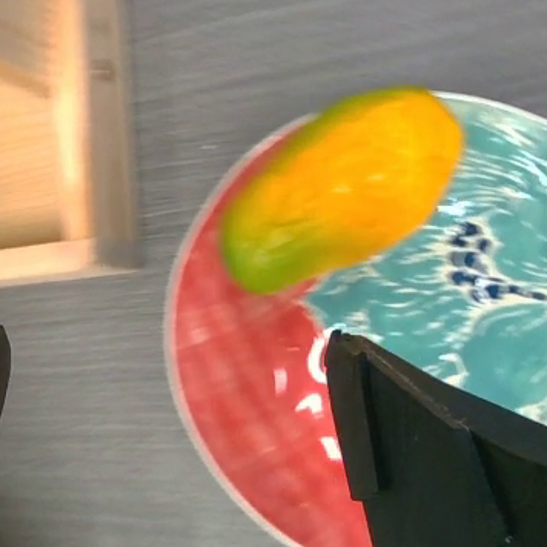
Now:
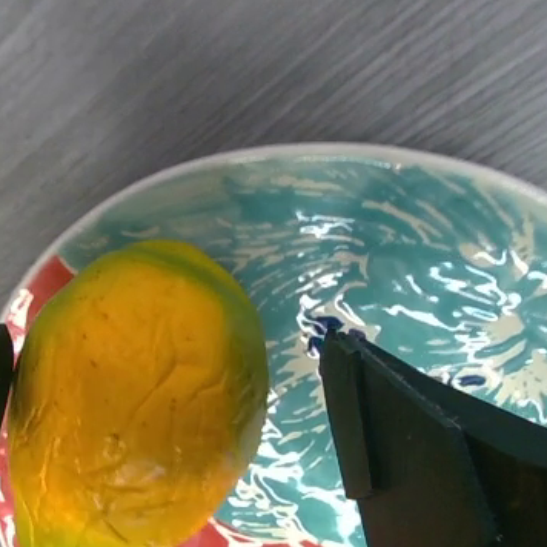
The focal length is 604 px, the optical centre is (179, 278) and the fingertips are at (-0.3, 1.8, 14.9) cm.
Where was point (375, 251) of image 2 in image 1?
[527, 193]
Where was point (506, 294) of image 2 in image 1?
out of view
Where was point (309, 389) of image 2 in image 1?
[435, 265]
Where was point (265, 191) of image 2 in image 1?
[487, 128]
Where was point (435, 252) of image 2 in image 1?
out of view
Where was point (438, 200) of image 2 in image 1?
out of view
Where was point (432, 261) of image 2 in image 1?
out of view
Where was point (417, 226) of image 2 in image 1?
out of view
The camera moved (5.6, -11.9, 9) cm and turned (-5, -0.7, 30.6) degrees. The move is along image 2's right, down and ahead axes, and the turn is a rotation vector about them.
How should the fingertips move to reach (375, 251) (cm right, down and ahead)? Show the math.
In image 1: (527, 193)
Lens distortion: small
Corrected for the turn = (527, 193) rotated by (5, 0.7, -30.6) degrees = (438, -35)
Parallax in y = -35 - 251 = -286 px
Pixels from centre = -35 - 278 = -313 px
Depth = (focal length · move down - pixels from centre · move ahead) / parallax = (604 · (-11.9) - (-313) · 9) / (-286) = (-7187.6 - (-2817)) / (-286) = -4370.6 / (-286) = 15.3 cm
Right of the camera = (x - centre x) · depth / focal length = (375 - 179) · 15.3 / 604 = 5.0 cm
Down from the camera = (y - centre y) · depth / focal length = (251 - 278) · 15.3 / 604 = -0.7 cm
From the fingertips = (right, down, depth) - fingertips = (5.0, -0.7, 15.3) - (-0.3, 1.8, 14.9) = (5.3, -2.5, 0.4) cm
Between the fingers? no
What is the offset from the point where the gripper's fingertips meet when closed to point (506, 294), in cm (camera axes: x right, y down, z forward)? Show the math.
In image 1: out of view, so can't triangulate
Depth by eye ≈ 14.0 cm
Right of the camera = (x - centre x) · depth / focal length = (506 - 179) · 14.0 / 604 = 7.6 cm
Down from the camera = (y - centre y) · depth / focal length = (294 - 278) · 14.0 / 604 = 0.4 cm
From the fingertips = (right, down, depth) - fingertips = (7.6, 0.4, 14.0) - (-0.3, 1.8, 14.9) = (7.9, -1.4, -0.9) cm
Between the fingers? no
